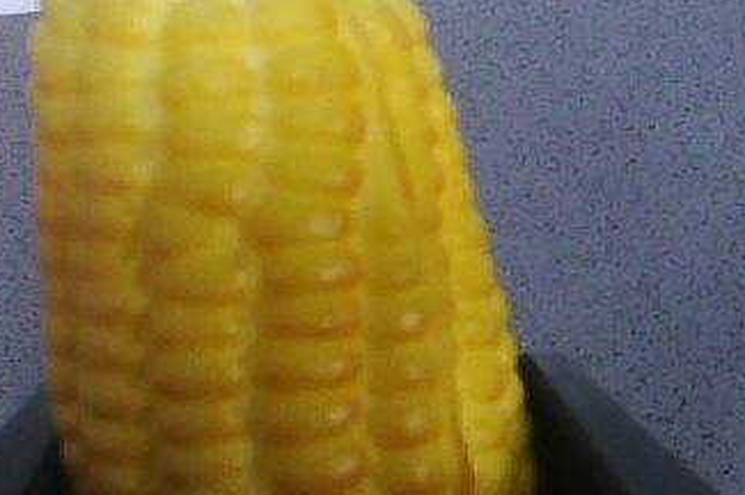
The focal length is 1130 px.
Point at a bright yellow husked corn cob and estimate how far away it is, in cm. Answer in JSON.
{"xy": [289, 406], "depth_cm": 8.9}
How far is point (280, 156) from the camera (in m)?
0.090
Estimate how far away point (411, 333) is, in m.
0.092
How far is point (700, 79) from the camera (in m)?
0.590
